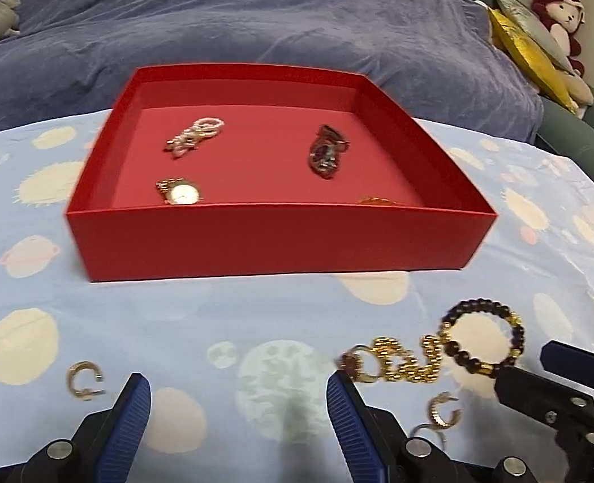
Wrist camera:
depth of pixel 323,79
0.352 m
Taking 0.25 m as the threshold, is the red box at 276,246 beyond it from the camera? (Y/N)
N
depth check: pixel 369,49 vs pixel 177,297, which is farther
pixel 369,49
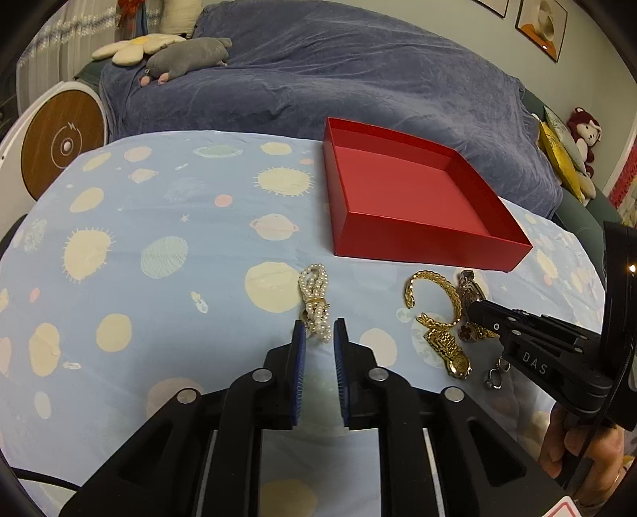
depth of the gold link watch at 448,350
0.167 m
Taking 0.5 m as the threshold, is the blue-grey blanketed sofa at 358,80 beyond it from the camera? (Y/N)
Y
depth check: pixel 376,208 vs the gold clasp at 315,304, which is farther
pixel 376,208
